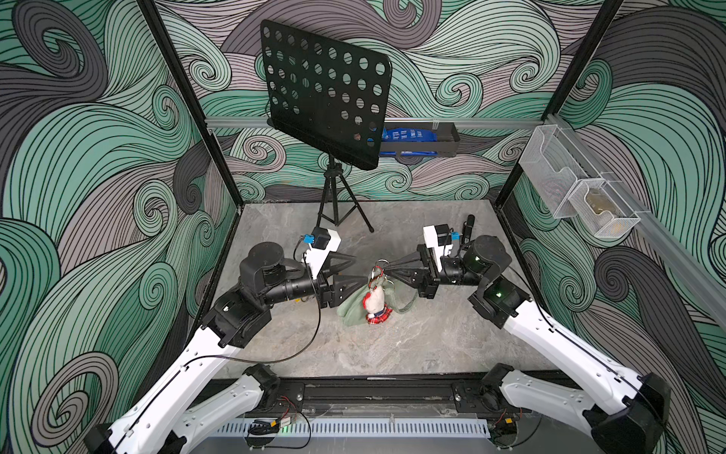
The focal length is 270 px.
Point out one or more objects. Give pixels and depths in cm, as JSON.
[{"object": "black base rail", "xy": [429, 395], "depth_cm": 75.9}, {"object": "black perforated music stand", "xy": [334, 96], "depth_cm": 68.1}, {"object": "black stapler", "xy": [468, 225], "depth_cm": 110.4}, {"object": "blue snack package", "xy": [397, 134], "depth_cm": 93.7}]
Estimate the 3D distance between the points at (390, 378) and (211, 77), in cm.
106.6
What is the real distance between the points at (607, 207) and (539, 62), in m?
0.480
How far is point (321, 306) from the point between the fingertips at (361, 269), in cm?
11.2
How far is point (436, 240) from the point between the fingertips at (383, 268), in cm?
13.2
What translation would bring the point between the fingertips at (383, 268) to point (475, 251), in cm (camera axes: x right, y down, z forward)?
15.8, -4.3, -7.6
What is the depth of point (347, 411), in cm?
72.9
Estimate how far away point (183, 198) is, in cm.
88.8
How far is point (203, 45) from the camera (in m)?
0.802
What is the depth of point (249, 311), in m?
0.451
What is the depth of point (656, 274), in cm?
62.4
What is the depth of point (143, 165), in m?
0.718
